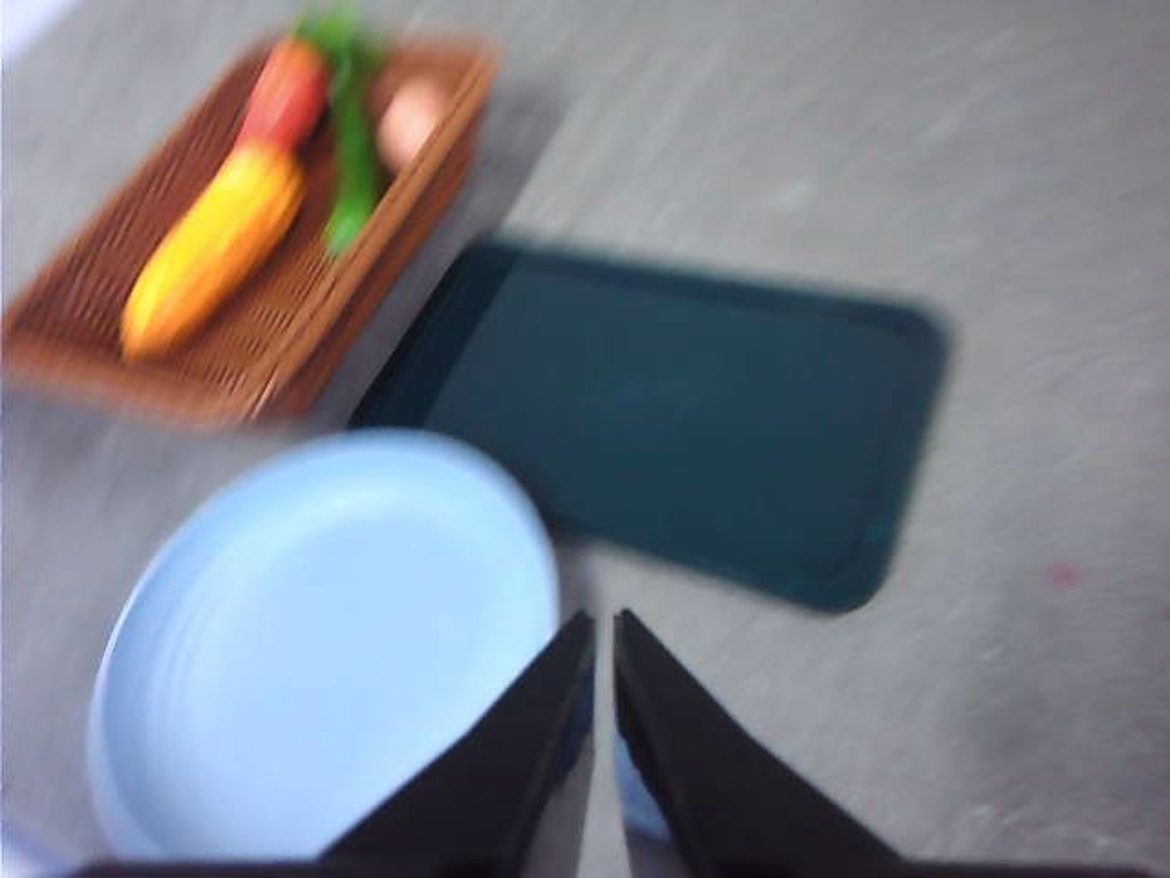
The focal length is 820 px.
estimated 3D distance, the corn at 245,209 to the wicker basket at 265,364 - 15 cm
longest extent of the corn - 16 cm
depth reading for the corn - 49 cm
